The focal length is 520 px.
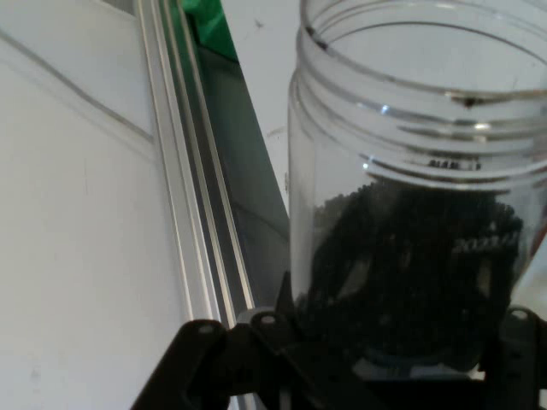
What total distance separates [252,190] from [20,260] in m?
0.334

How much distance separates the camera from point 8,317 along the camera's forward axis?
1.508 feet

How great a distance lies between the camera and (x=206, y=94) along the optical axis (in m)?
0.721

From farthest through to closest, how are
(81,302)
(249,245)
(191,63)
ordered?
(191,63) → (249,245) → (81,302)

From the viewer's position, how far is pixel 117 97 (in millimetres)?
707

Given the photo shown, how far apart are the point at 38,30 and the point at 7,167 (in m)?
0.239

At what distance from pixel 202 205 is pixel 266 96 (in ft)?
0.486

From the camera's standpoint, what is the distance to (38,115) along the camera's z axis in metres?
0.611

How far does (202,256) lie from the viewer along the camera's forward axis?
1.764ft

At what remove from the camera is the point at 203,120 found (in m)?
0.672

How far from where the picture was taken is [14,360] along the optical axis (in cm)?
44.0

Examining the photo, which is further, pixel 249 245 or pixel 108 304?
pixel 249 245

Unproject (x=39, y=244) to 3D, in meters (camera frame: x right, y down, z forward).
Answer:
(-0.233, 0.040, 0.519)

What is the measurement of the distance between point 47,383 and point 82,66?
42.9 cm

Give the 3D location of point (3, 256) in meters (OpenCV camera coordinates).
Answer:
(-0.254, 0.049, 0.490)

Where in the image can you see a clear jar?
(419, 196)

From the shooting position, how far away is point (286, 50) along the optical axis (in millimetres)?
489

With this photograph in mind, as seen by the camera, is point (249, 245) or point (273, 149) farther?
point (249, 245)
